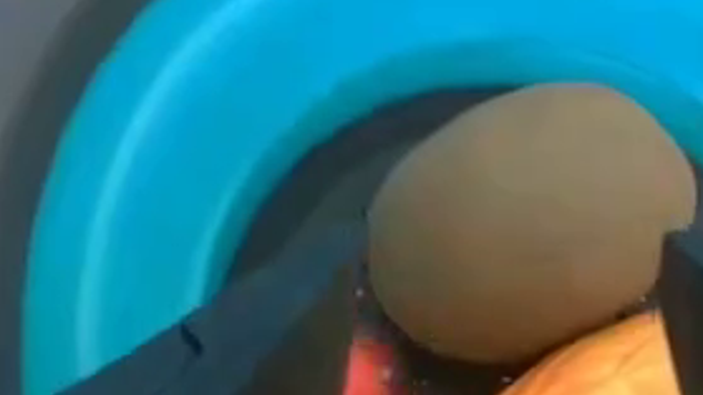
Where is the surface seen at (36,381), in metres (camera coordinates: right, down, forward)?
(-0.039, 0.022, 0.109)

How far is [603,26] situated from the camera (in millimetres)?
189

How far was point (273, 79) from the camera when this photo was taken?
167 millimetres

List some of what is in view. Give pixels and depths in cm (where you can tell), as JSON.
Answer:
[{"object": "olive-brown oval fruit", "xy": [527, 215]}, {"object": "blue bowl", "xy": [152, 91], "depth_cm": 14.1}]

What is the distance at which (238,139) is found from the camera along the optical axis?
0.537ft

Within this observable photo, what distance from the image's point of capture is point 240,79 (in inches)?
6.28

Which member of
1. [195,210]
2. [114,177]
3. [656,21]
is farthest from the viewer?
[656,21]

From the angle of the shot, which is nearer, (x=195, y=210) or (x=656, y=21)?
(x=195, y=210)

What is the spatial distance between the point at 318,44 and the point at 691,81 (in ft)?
0.302

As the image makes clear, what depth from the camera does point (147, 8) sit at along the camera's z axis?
0.137 metres

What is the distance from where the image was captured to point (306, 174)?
0.183 metres

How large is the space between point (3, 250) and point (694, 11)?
0.497 feet

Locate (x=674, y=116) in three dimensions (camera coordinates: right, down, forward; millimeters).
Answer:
(82, -20, 198)

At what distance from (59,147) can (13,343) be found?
3.0 cm

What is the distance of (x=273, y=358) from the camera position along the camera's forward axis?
0.074m

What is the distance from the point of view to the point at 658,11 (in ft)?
0.603

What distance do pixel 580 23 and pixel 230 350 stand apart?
0.474 feet
